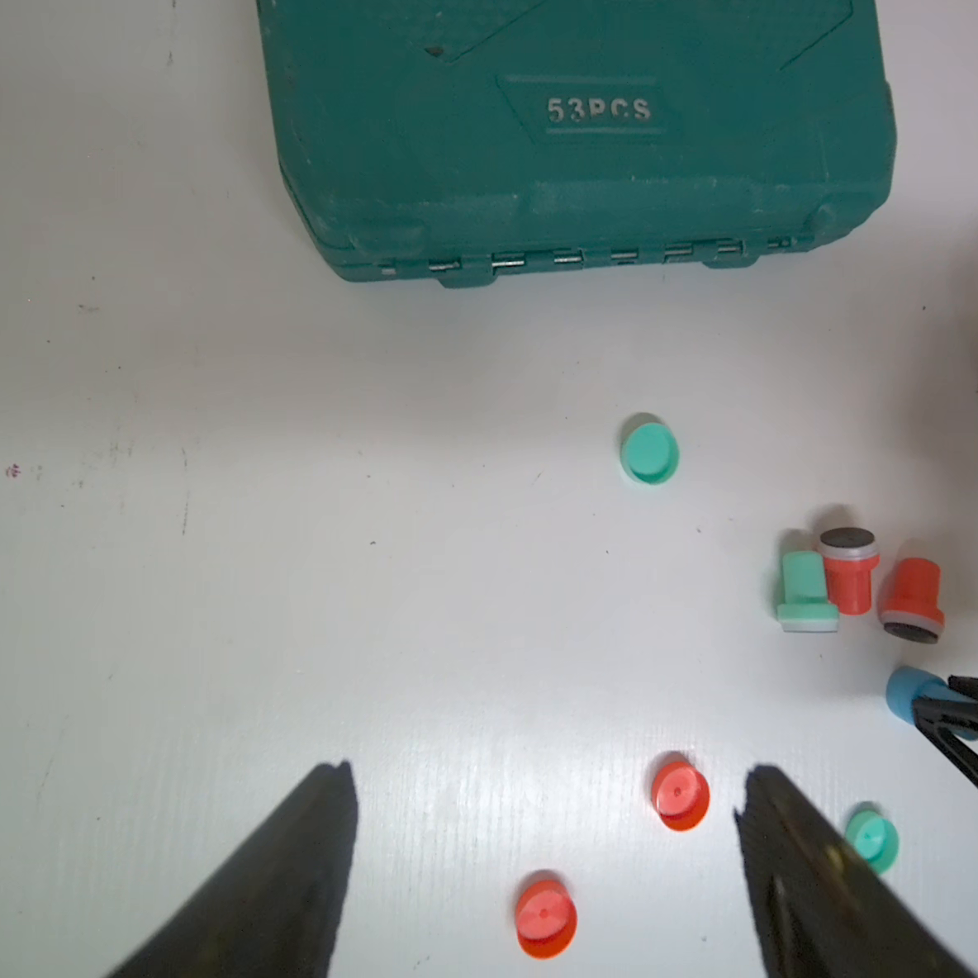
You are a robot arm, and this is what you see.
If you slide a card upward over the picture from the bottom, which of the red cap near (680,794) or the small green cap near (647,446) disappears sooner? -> the red cap
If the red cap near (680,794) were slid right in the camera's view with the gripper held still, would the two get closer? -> no
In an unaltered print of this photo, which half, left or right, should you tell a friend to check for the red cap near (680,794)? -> right
